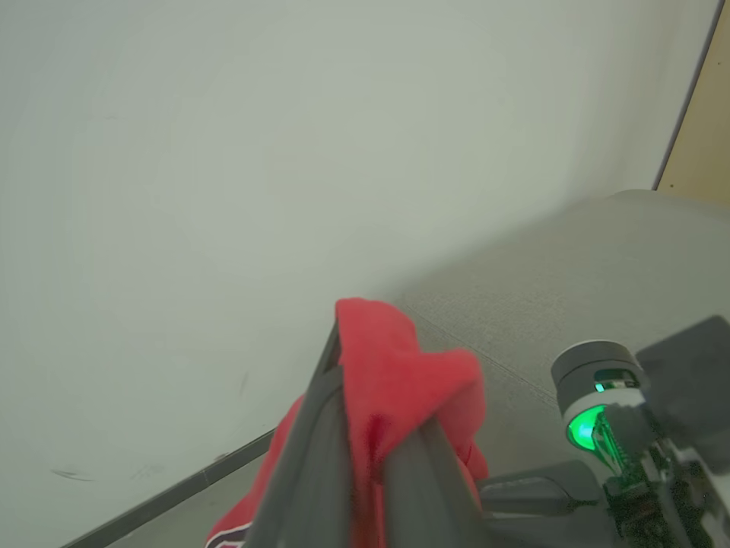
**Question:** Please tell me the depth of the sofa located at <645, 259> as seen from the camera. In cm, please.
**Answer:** The depth is 60.7 centimeters.

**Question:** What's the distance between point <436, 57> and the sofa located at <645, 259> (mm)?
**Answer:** Around 483 millimeters.

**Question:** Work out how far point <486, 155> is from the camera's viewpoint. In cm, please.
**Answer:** 77.2 centimeters, roughly.

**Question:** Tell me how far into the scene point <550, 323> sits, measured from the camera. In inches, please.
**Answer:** The depth is 19.5 inches.

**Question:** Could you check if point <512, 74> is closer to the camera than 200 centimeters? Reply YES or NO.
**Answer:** YES.

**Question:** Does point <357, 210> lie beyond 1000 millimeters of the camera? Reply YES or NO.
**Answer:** NO.

